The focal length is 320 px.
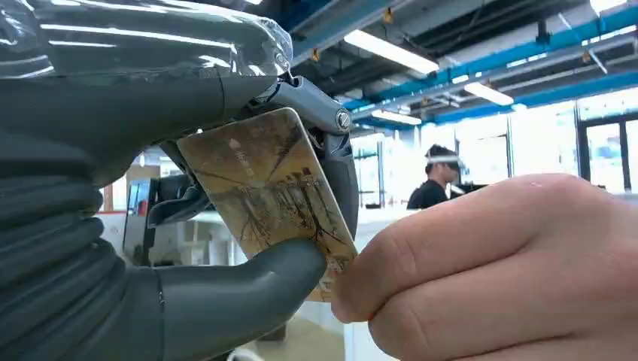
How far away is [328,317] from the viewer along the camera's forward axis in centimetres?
69.6
